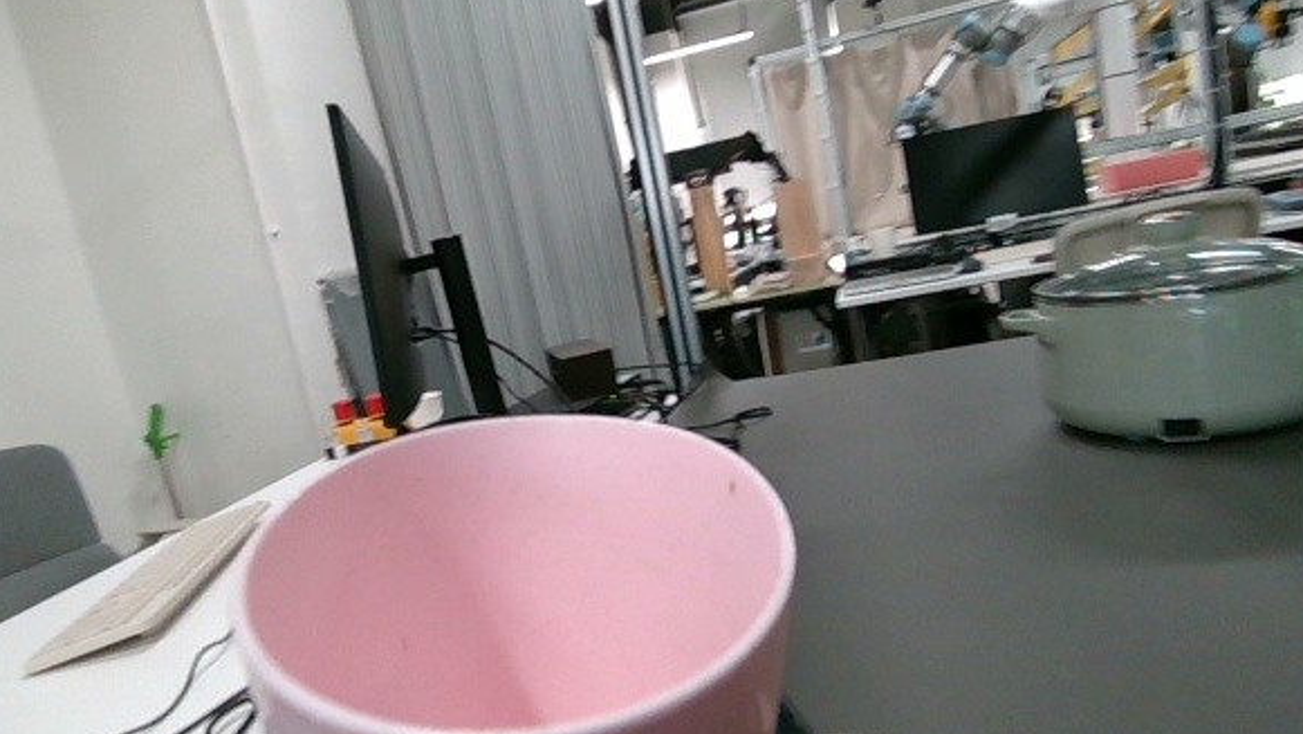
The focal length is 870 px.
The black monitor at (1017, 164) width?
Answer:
around 294 millimeters
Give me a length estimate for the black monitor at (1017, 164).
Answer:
around 523 millimeters
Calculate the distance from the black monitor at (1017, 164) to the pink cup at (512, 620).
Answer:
around 3004 millimeters
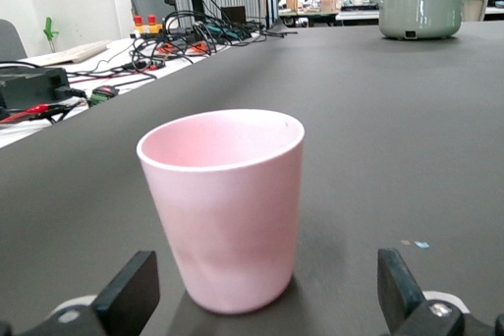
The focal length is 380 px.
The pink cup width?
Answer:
around 62 millimeters
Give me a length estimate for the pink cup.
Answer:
around 100 millimeters
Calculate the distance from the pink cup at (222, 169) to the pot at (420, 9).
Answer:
around 1079 millimeters
